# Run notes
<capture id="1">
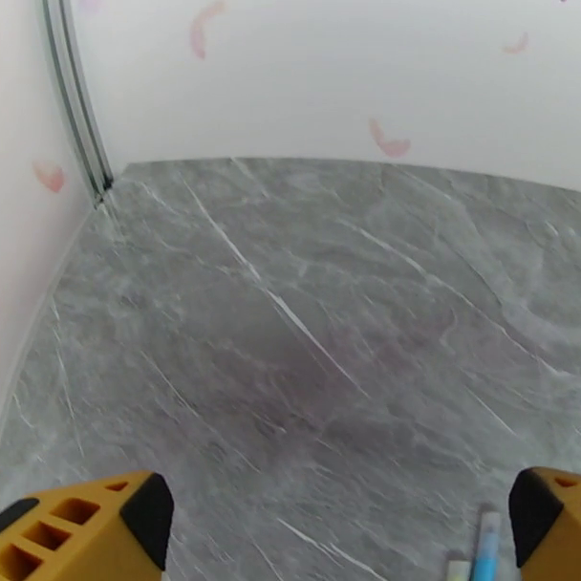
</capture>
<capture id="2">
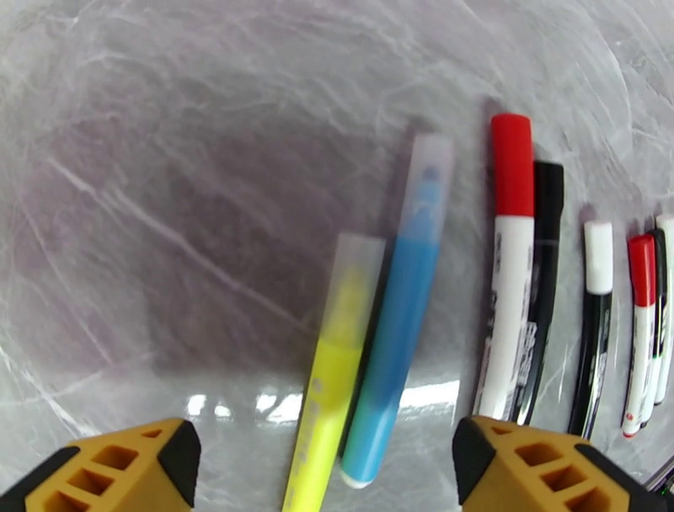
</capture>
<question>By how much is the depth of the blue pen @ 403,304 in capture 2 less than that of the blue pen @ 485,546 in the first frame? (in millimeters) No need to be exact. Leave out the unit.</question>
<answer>109</answer>
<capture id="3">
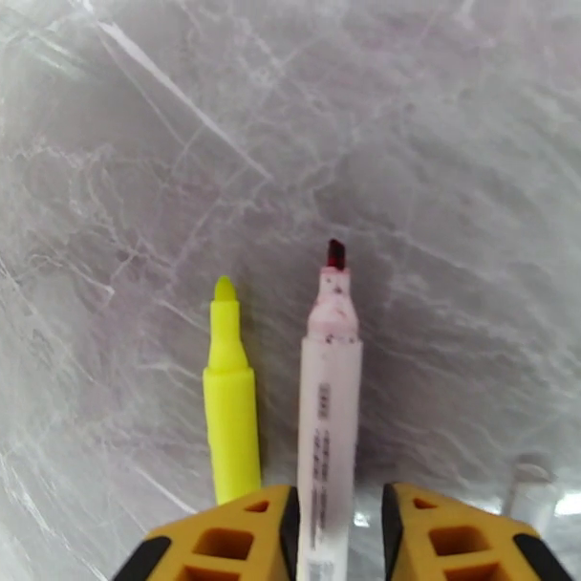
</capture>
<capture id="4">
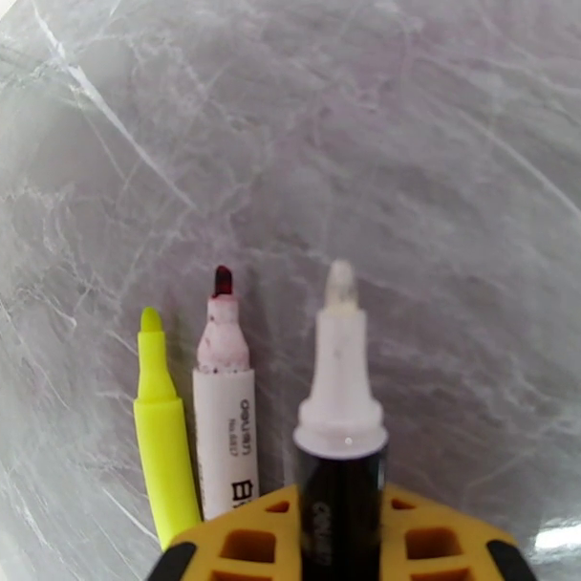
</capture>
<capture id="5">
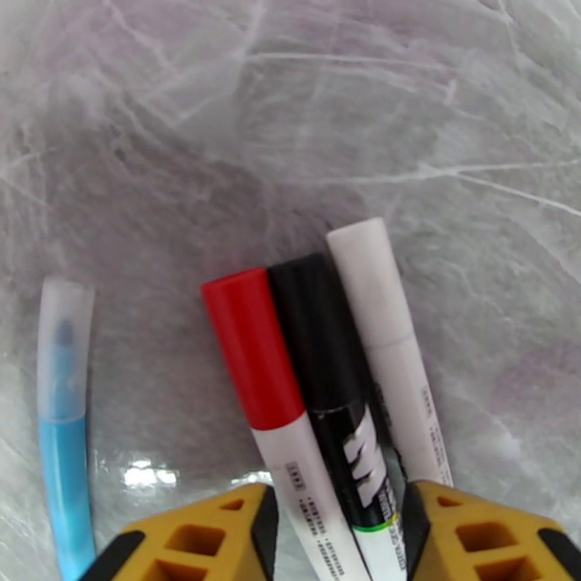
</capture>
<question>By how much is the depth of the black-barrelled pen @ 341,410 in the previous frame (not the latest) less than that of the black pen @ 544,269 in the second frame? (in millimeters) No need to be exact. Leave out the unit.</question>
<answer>60</answer>
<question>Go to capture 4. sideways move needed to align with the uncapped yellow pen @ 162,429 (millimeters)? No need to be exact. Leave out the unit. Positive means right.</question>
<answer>-52</answer>
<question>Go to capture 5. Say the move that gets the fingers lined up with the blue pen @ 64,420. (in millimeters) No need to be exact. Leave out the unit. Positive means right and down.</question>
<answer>-77, -18</answer>
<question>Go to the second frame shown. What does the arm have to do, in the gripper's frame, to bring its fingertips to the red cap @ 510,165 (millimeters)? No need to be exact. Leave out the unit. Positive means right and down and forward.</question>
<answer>63, -66, 55</answer>
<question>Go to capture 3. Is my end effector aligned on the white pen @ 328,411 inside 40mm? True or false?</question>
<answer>true</answer>
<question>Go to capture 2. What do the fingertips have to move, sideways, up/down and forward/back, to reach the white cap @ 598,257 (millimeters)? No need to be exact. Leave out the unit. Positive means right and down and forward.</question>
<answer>119, -32, 51</answer>
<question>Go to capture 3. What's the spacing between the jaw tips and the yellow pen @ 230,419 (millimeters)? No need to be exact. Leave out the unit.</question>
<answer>39</answer>
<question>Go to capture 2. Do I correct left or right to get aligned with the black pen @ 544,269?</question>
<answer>right</answer>
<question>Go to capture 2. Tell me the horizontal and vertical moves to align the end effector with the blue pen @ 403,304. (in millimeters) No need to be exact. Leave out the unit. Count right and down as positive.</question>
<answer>22, -22</answer>
